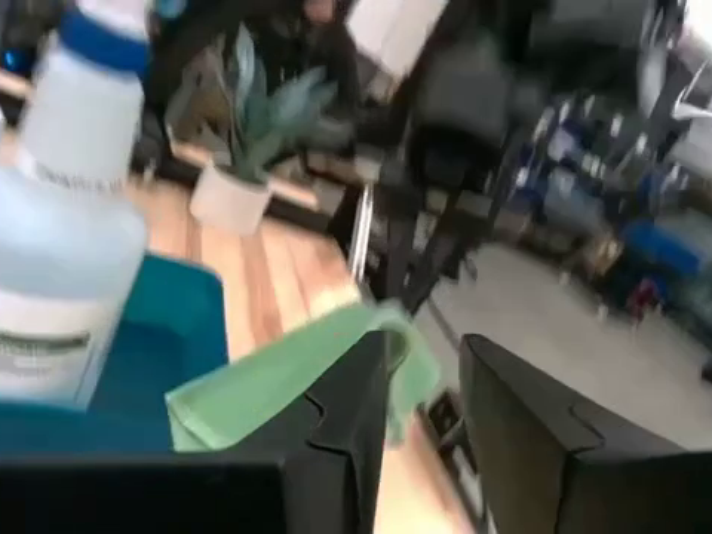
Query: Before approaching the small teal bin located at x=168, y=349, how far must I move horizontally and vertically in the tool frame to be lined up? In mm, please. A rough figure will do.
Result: left by 202 and down by 153
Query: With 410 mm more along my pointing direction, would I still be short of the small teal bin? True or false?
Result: false
